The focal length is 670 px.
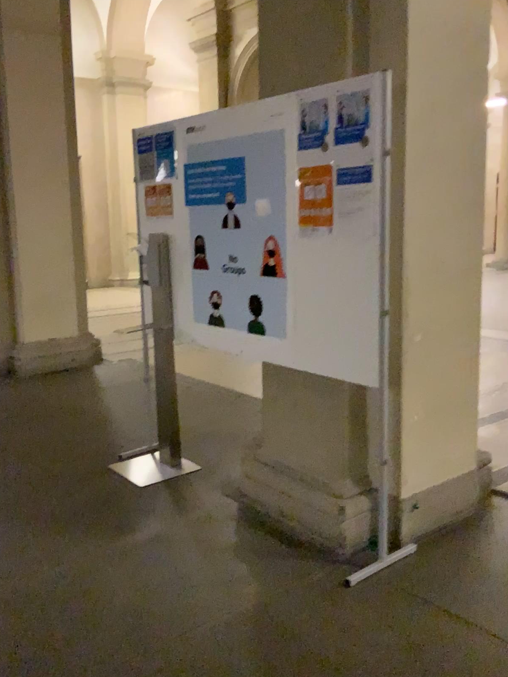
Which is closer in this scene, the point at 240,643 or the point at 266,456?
the point at 240,643

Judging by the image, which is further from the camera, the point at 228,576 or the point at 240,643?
the point at 228,576

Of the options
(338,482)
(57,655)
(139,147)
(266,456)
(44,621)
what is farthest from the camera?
(139,147)

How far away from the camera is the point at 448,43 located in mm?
2750

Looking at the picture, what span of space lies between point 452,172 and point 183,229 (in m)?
1.42

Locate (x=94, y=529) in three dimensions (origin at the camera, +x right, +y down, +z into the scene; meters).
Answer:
(-0.73, 0.88, 3.10)

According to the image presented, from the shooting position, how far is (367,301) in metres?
2.69

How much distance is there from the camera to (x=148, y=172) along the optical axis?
369 centimetres

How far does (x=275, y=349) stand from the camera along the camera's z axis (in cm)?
311

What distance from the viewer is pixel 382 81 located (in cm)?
259

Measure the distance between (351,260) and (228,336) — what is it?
901 mm

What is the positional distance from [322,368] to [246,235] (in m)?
0.75

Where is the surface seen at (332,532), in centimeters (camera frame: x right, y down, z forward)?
(33, 82, 289)

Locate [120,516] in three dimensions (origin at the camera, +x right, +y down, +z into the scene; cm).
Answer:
(-64, 85, 323)

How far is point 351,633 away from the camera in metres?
2.33

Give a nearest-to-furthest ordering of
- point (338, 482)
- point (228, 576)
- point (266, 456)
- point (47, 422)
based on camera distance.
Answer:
point (228, 576)
point (338, 482)
point (266, 456)
point (47, 422)

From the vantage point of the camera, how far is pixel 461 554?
2881 mm

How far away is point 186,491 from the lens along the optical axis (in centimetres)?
354

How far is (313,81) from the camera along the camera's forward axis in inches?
111

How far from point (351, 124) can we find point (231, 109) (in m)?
0.82

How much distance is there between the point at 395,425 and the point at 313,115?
1343mm

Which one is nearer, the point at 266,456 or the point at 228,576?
the point at 228,576

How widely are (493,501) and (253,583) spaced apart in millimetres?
1383
